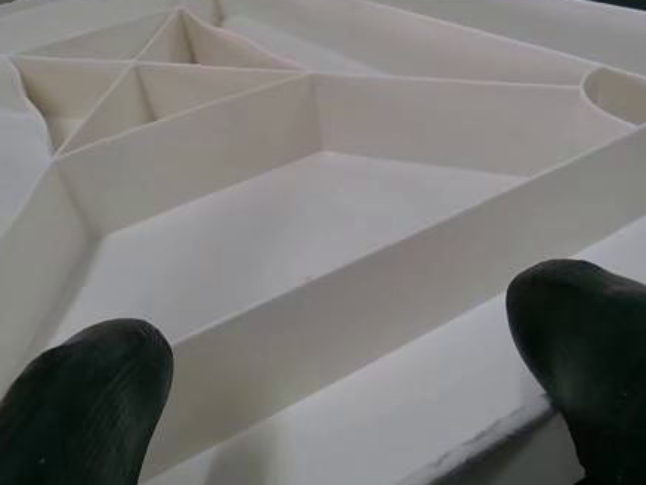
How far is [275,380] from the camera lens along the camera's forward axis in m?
0.12

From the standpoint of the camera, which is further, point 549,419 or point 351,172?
point 351,172

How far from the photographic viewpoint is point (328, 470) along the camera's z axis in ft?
0.37

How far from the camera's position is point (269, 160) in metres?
0.21

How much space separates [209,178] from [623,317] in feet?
0.50

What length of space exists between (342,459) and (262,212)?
3.80 inches

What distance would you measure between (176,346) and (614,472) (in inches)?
2.93

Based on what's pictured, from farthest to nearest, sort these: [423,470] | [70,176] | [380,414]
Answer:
1. [70,176]
2. [380,414]
3. [423,470]

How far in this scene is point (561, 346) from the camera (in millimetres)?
86

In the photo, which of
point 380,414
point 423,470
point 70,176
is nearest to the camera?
point 423,470

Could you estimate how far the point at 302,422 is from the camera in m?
0.12

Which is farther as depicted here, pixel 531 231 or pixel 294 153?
pixel 294 153

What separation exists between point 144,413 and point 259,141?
0.444ft

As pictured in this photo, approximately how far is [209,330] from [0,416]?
0.172 feet

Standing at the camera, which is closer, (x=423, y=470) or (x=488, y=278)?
(x=423, y=470)

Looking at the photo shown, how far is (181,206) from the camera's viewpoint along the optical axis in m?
0.20

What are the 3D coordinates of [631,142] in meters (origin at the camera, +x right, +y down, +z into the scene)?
(0.072, -0.023, 0.144)

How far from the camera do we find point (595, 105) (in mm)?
164

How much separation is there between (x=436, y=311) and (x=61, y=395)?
8.8 cm

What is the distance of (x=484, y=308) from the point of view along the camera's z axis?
139mm

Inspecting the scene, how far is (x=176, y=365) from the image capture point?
0.11 meters

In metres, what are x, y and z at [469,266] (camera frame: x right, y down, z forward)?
(0.033, 0.006, 0.136)

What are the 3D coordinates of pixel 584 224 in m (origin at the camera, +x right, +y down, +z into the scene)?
(0.062, -0.004, 0.145)
